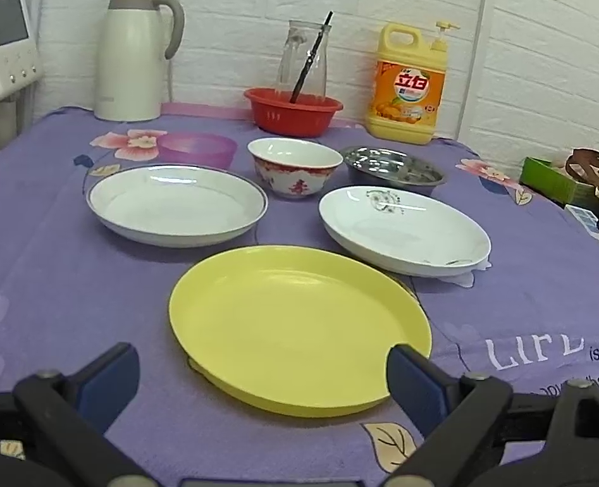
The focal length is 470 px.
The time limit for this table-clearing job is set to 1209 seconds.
**Question:** I need to know: is the point at (443, 289) over 90 cm from the camera?
**Answer:** No

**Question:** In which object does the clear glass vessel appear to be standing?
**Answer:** The clear glass vessel appears to be standing in the red basin.

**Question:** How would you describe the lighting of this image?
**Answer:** The scene is evenly and adequately lit, without harsh shadows.

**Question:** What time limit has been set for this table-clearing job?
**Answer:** The time limit for this job is 1209 seconds.

**Question:** Need depth of the purple flowered tablecloth at pixel (19, 272) from the camera. Roughly is fine. Tell me briefly.
**Answer:** It's 34 cm away.

**Question:** What is the distance between the camera and the point at (42, 98)? Roughly is fine. Tell me briefly.
**Answer:** Its depth is about 86 cm.

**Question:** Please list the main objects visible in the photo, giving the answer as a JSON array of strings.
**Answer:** ["yellow plate", "white dish with a dark rim", "white dish with a floral design", "white bowl with a red pattern", "metal bowl", "translucent purple bowl", "red basin", "clear glass vessel", "dark stick-like object", "yellow pump bottle", "cream jug with a grey handle", "green box", "purple floral tablecloth", "gripper fingers"]

